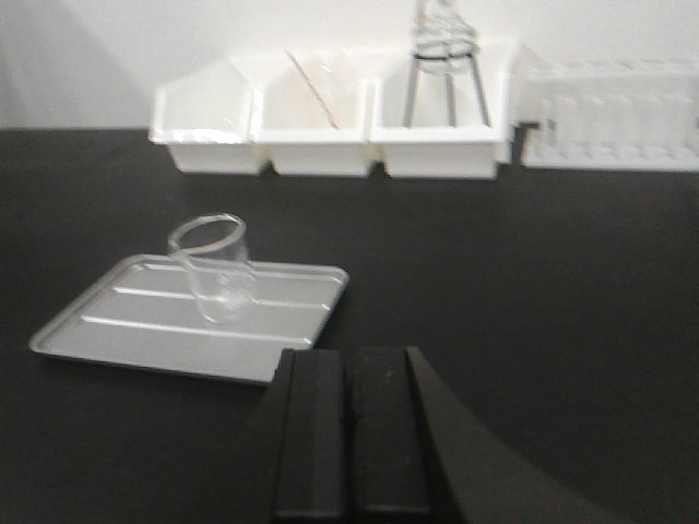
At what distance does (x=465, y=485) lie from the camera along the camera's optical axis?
0.232 ft

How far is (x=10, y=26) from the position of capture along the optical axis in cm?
102.4

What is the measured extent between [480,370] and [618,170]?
0.365 m

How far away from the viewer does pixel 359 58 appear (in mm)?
818

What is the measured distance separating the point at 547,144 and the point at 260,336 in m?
0.436

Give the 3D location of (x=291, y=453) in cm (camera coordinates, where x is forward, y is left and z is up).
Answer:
(8.4, 0.9, -3.2)

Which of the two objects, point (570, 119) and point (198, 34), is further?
point (198, 34)

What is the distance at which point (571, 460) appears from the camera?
29.0 cm

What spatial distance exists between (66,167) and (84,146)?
0.108 m

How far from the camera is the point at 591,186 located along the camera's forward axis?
0.577 metres

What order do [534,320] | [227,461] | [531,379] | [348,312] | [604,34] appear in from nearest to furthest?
1. [227,461]
2. [531,379]
3. [534,320]
4. [348,312]
5. [604,34]

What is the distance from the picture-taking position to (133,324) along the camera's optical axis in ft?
1.481

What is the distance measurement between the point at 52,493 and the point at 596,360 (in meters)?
0.341

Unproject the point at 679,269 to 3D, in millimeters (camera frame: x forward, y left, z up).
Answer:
(430, -262, -20)

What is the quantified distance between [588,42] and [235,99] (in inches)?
20.85

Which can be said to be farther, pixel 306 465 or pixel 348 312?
pixel 348 312

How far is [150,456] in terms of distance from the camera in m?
0.329

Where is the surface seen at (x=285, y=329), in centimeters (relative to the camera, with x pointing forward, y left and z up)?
(41.3, 4.9, -6.5)

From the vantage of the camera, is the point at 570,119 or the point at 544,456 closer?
the point at 544,456

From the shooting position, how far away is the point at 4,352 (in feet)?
1.471

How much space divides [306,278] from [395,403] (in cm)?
37.7

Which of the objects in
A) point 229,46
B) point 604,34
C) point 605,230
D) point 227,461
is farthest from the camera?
point 229,46

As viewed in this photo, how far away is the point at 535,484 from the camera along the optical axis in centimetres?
7.2
